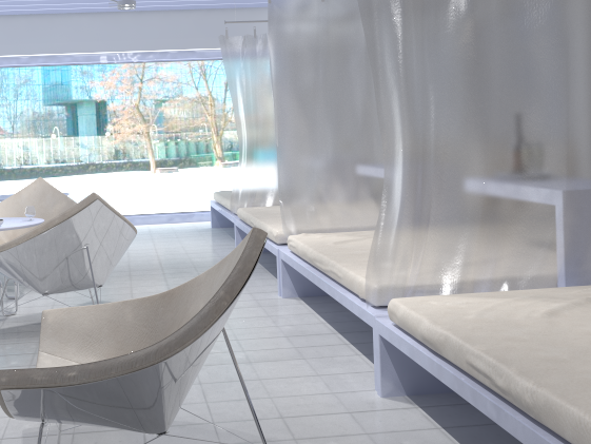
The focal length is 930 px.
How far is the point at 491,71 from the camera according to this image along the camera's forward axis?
12.1 feet

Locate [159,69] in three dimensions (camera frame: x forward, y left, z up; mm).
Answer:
(12264, 1807, 2033)

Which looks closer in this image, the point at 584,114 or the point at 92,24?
the point at 584,114

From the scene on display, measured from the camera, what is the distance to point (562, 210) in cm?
375

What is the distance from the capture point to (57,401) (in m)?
2.37

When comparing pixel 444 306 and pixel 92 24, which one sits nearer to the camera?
pixel 444 306

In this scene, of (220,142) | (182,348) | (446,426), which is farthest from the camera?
(220,142)

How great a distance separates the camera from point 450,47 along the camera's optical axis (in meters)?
3.65

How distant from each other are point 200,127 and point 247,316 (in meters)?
7.45

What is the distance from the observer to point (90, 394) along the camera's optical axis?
2361 mm

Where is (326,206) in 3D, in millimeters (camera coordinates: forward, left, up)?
(5883, -188, 100)

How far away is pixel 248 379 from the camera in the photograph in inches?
156

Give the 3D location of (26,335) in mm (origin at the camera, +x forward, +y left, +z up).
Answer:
(4931, 1435, -610)

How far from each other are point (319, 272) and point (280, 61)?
1537mm

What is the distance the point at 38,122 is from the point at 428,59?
9256 millimetres

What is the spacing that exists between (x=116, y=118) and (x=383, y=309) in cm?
898

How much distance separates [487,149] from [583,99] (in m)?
0.45

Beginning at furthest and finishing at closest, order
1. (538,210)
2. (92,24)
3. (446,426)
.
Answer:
(92,24) → (538,210) → (446,426)

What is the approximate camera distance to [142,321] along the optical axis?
3.10 metres

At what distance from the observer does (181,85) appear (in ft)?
40.5

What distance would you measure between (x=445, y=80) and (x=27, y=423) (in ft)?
6.71

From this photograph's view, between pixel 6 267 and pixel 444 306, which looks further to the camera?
pixel 6 267

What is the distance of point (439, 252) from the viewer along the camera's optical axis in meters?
3.73
